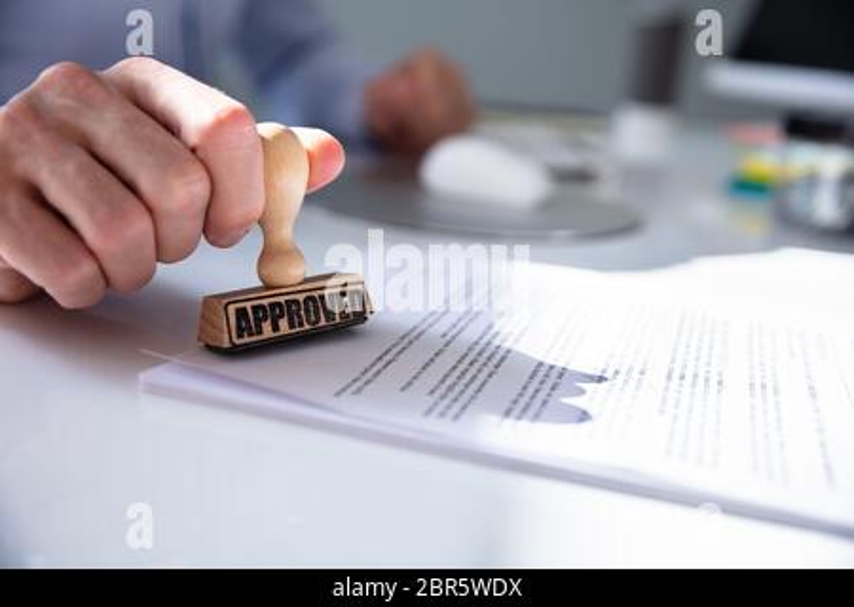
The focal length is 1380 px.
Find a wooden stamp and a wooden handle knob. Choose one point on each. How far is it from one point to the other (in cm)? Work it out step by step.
Wooden stamp: at (281, 268), depth: about 57.2 cm
Wooden handle knob: at (281, 205), depth: about 57.0 cm
Difference across the image: about 2.6 cm
Depth difference = 57.2 - 57.0 = 0.2 cm
Total distance = sqrt(difference across the image^2 + depth difference^2) = sqrt(2.6^2 + 0.2^2) = 2.6 cm
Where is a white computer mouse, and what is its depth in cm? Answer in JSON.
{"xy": [484, 173], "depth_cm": 90.0}
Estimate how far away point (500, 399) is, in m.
0.53
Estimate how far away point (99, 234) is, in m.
0.54
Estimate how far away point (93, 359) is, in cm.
55.9
